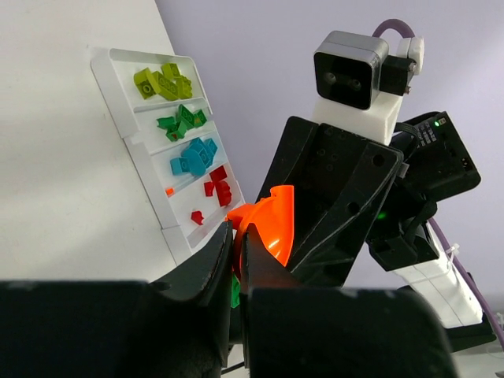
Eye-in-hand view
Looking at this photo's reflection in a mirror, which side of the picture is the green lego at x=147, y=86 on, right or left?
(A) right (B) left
A
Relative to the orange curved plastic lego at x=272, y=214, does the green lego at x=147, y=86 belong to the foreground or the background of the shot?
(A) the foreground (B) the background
B
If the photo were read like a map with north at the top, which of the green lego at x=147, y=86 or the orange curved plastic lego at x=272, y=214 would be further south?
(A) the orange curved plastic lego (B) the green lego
A
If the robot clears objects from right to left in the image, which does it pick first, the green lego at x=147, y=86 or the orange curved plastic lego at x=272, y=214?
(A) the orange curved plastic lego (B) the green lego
A
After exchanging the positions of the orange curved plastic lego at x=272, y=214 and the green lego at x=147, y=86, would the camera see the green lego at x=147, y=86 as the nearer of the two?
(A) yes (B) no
A
